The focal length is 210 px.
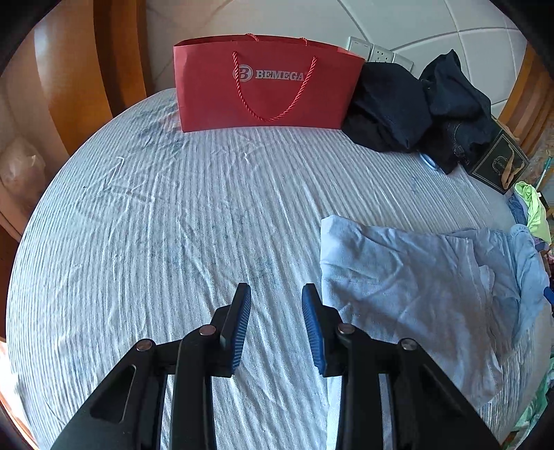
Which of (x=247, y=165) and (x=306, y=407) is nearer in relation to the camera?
(x=306, y=407)

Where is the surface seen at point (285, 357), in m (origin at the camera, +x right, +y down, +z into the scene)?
(0.008, 0.096, 0.149)

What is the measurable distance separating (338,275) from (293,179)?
13.3 cm

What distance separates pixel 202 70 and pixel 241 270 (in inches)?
9.88

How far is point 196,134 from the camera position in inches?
11.20

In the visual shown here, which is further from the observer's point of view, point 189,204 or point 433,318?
point 189,204

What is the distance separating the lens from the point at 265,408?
0.12 meters

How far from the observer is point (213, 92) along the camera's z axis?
0.24 metres

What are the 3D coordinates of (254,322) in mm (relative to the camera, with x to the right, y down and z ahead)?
(-16, 70, 162)

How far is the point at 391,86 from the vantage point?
0.844 feet

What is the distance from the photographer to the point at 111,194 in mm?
212

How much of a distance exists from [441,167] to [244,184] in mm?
397

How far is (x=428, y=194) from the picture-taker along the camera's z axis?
278mm

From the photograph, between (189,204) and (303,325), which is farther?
(189,204)

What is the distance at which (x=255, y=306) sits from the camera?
169mm

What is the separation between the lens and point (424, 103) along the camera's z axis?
0.794 feet

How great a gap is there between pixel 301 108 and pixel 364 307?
28.5cm

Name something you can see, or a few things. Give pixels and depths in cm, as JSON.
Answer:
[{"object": "light blue garment", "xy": [415, 277], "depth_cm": 16.7}, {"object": "striped bed sheet", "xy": [173, 225], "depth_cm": 20.0}, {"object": "red paper bag", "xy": [267, 86], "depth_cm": 24.1}]
